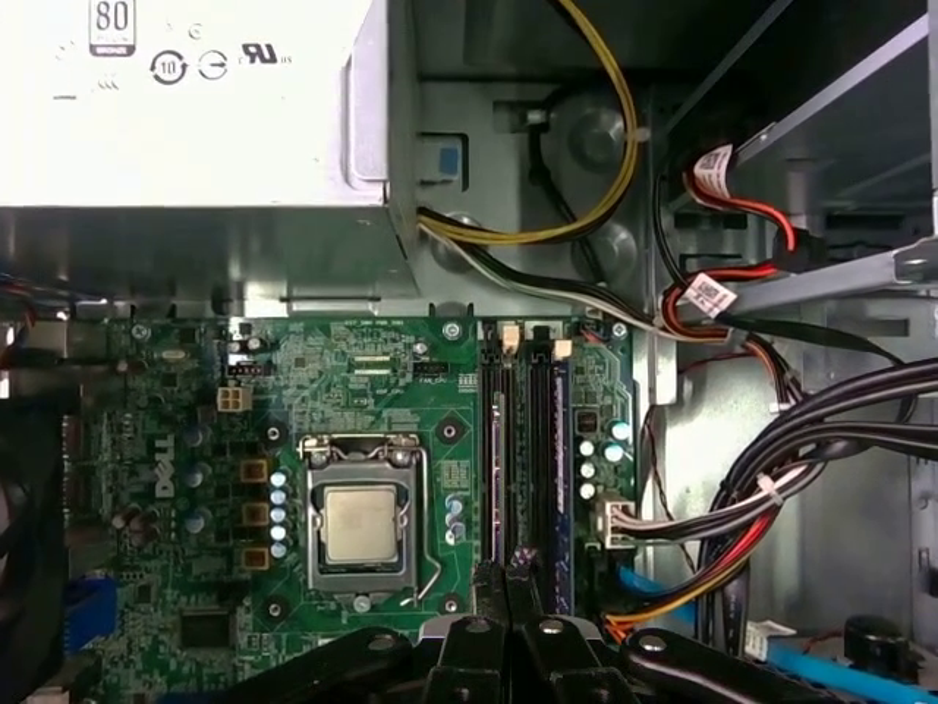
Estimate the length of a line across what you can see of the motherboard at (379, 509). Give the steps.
Actual span ≈ 21.8 cm
Endpoints: (86, 512), (606, 507)
Apparent span = sqrt((606 - 86)^2 + (512 - 507)^2) = 520 px
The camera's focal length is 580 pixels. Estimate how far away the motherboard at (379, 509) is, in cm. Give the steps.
Distance = focal length * actual span / apparent span = 580 * 21.8 / 520 = 24.3 cm
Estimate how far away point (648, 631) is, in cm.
10.9
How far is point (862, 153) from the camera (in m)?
0.184
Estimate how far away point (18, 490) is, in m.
0.184
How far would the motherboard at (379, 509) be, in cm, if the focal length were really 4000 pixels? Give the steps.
Distance = focal length * actual span / apparent span = 4000 * 21.8 / 520 = 167.7 cm
